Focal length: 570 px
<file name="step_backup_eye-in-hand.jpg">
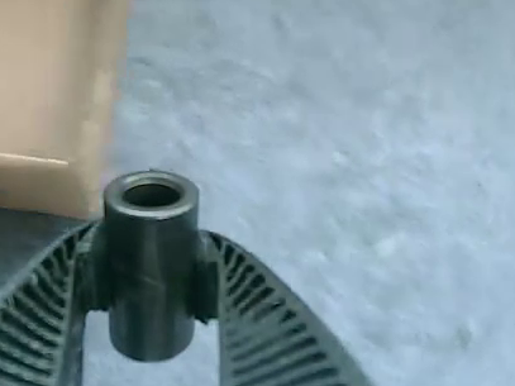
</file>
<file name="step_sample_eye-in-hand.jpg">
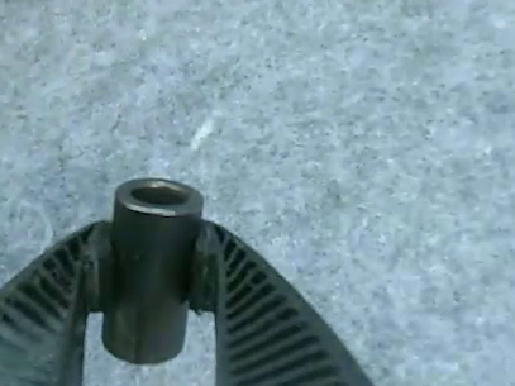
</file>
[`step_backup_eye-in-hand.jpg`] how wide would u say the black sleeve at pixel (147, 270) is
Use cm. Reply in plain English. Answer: From the image, the width of the black sleeve at pixel (147, 270) is estimated at 1.9 cm.
